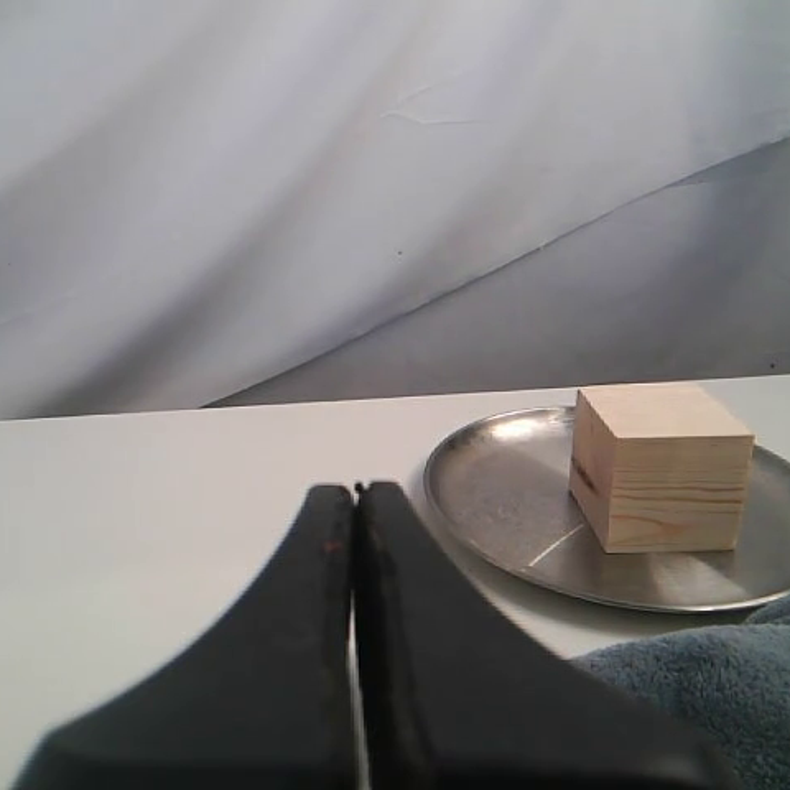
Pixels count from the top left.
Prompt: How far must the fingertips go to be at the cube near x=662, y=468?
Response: 29.0 cm

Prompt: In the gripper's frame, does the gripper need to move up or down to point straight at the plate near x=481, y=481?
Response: down

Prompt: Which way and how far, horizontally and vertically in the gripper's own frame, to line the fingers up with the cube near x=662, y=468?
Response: 14.2 cm to the right and 10.5 cm down

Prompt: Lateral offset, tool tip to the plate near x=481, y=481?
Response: 7.5 cm to the right

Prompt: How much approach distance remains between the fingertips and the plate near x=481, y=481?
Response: 30.8 cm

